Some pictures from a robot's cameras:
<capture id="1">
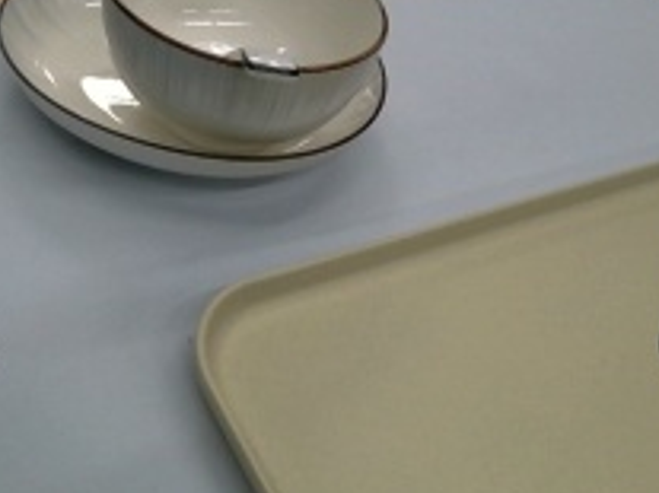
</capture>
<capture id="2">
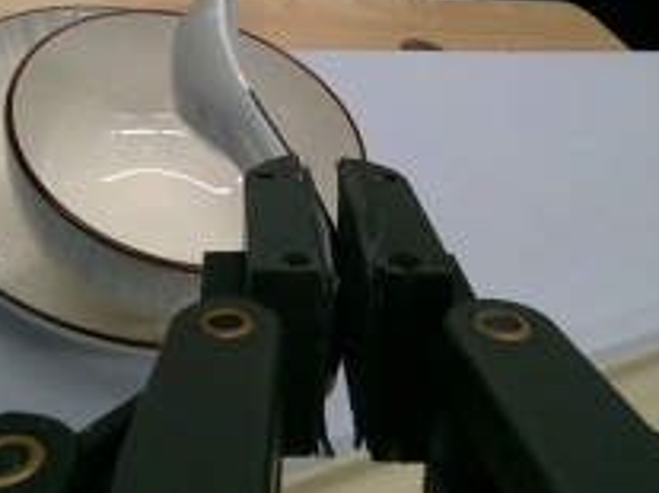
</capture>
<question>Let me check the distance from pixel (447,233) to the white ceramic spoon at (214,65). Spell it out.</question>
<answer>Eight inches</answer>
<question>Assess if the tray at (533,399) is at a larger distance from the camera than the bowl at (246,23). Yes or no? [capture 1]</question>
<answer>No</answer>
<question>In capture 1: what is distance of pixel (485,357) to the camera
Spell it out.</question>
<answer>Ten inches</answer>
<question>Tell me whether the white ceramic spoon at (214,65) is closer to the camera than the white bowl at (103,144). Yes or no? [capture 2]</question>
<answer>Yes</answer>
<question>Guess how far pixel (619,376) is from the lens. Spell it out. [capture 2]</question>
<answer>Twelve inches</answer>
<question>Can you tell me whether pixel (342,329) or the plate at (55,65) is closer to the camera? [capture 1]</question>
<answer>Pixel (342,329)</answer>
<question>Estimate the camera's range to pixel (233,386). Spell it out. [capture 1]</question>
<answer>Nine inches</answer>
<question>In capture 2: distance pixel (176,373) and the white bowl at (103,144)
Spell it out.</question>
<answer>Seven inches</answer>
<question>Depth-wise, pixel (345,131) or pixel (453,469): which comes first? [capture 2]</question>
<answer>Pixel (453,469)</answer>
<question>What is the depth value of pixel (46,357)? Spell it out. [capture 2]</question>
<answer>Nine inches</answer>
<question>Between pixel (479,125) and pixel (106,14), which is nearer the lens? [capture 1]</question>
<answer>Pixel (106,14)</answer>
